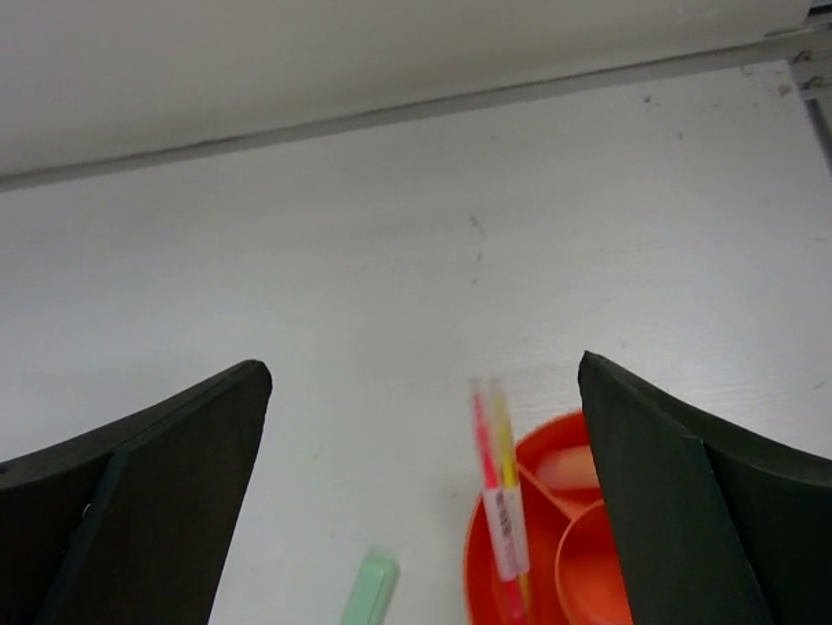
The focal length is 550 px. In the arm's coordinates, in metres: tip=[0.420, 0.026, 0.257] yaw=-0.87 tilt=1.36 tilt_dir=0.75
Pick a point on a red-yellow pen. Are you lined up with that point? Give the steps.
Red-yellow pen: at (497, 495)
Going straight down, the gripper lands at: (486, 455)
Gap right in the image ≈ 0.002 m
Gap up in the image ≈ -0.016 m
Image right, in the arm's axes = (cos(yaw), sin(yaw)) = (cos(-0.87), sin(-0.87)) = (0.645, -0.764)
Image up, in the arm's axes = (-sin(yaw), cos(yaw)) = (0.764, 0.645)
Move = gap right * image right + gap up * image up = 0.002 * (0.645, -0.764) + (-0.016) * (0.764, 0.645) = (-0.011, -0.012) m
New position = tip + move = (0.420, 0.026) + (-0.011, -0.012) = (0.409, 0.014) m
Length of the move = sqrt((-0.011)^2 + (-0.012)^2) = 0.016 m
Lined up (within 0.02 m)? 0.016 < 0.02, so yes
